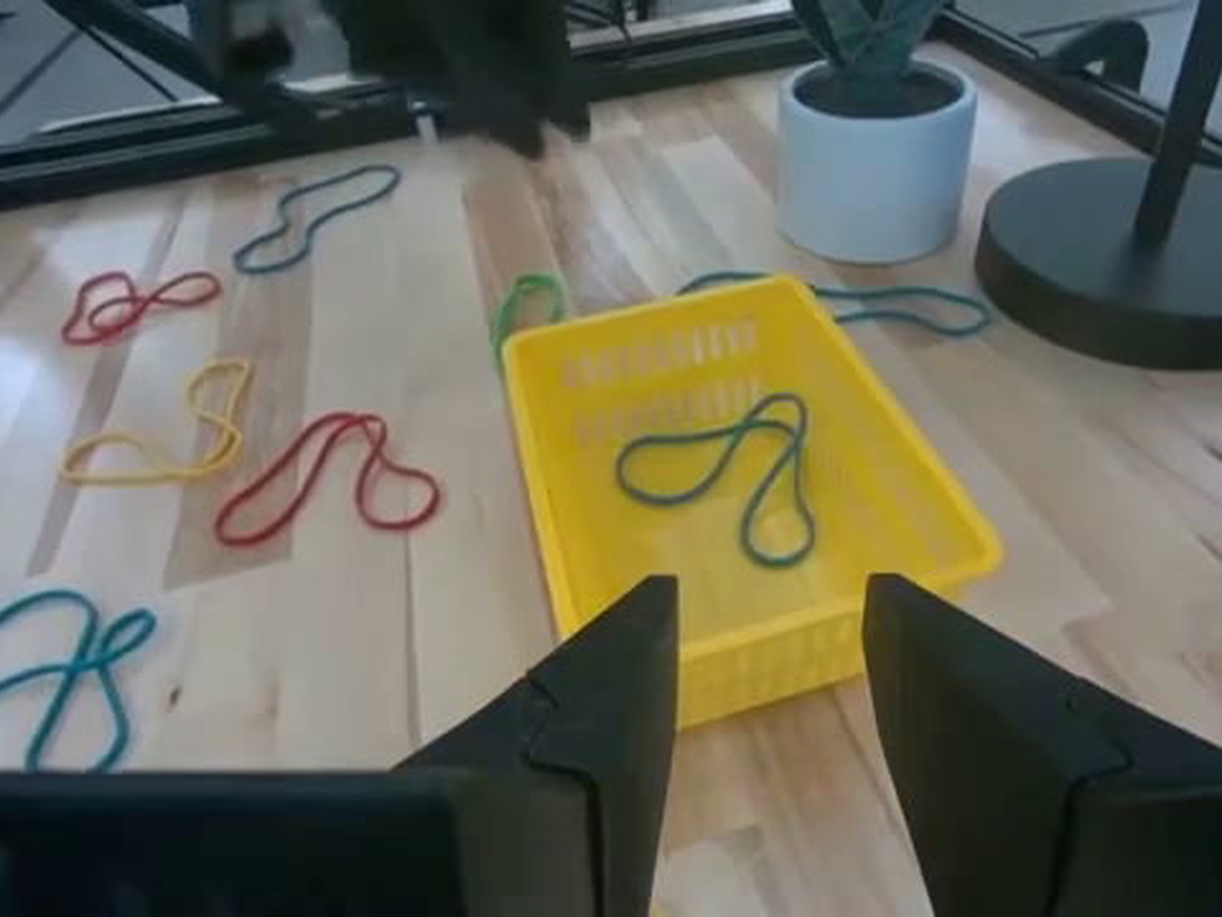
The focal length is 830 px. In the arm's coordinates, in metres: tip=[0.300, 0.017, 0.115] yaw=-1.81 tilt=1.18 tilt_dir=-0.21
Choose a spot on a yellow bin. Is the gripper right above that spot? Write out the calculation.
Yellow bin: at (660, 368)
Going straight down, the gripper lands: below the picture
Error right in the picture ≈ -0.030 m
Error up in the picture ≈ 0.188 m
Picture right, in the arm's axes = (cos(yaw), sin(yaw)) = (cos(-1.81), sin(-1.81)) = (-0.237, -0.972)
Picture up, in the arm's axes = (-sin(yaw), cos(yaw)) = (0.972, -0.237)
Move = error right * picture right + error up * picture up = -0.030 * (-0.237, -0.972) + 0.188 * (0.972, -0.237) = (0.190, -0.015) m
New position = tip + move = (0.300, 0.017) + (0.190, -0.015) = (0.490, 0.002) m
Length of the move = sqrt(0.190^2 + (-0.015)^2) = 0.191 m
Lined up (within 0.02 m)? 0.191 >= 0.02, so no
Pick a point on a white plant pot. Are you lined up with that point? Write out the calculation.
White plant pot: at (871, 169)
Going straight down, the gripper lands: below the picture
Error right in the picture ≈ 0.068 m
Error up in the picture ≈ 0.318 m
Picture right, in the arm's axes = (cos(yaw), sin(yaw)) = (cos(-1.81), sin(-1.81)) = (-0.237, -0.972)
Picture up, in the arm's axes = (-sin(yaw), cos(yaw)) = (0.972, -0.237)
Move = error right * picture right + error up * picture up = 0.068 * (-0.237, -0.972) + 0.318 * (0.972, -0.237) = (0.293, -0.141) m
New position = tip + move = (0.300, 0.017) + (0.293, -0.141) = (0.593, -0.124) m
Length of the move = sqrt(0.293^2 + (-0.141)^2) = 0.325 m
Lined up (within 0.02 m)? 0.325 >= 0.02, so no
